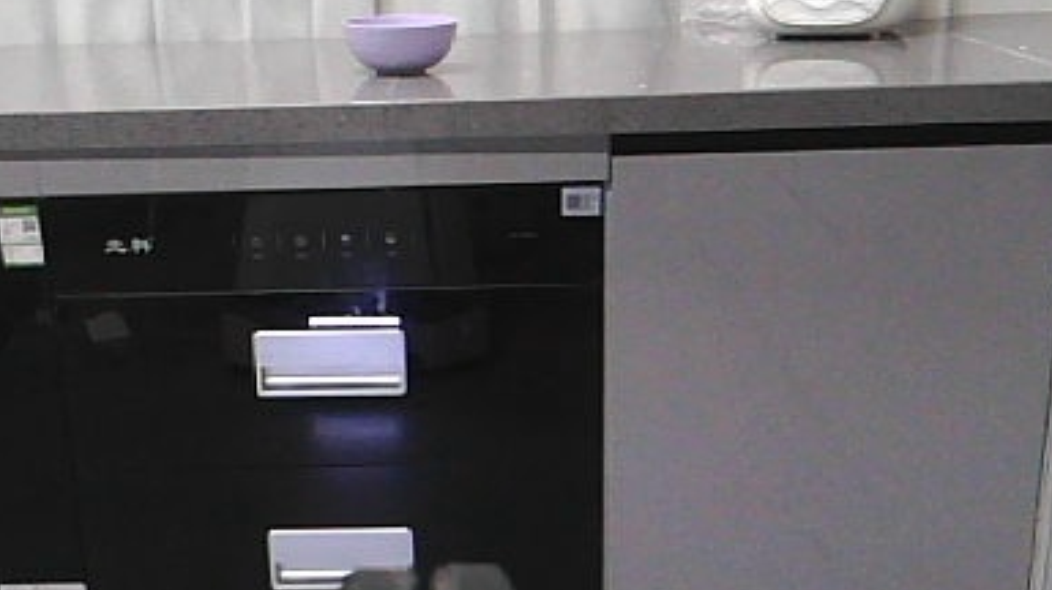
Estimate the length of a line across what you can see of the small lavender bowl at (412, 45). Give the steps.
Physical size: about 11.2 cm
Opposite edges: (348, 45), (449, 45)
Size in pixels = 449 - 348 = 101 px
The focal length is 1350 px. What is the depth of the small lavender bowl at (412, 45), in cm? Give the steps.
Distance from the camera = focal length * physical size / size in pixels = 1350 * 11.2 / 101 = 149.7 cm
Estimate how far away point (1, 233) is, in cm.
141.8
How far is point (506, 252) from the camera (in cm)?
140.2
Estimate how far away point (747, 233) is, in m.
1.375
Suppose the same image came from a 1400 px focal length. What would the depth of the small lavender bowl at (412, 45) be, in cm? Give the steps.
Distance from the camera = focal length * physical size / size in pixels = 1400 * 11.2 / 101 = 155.2 cm
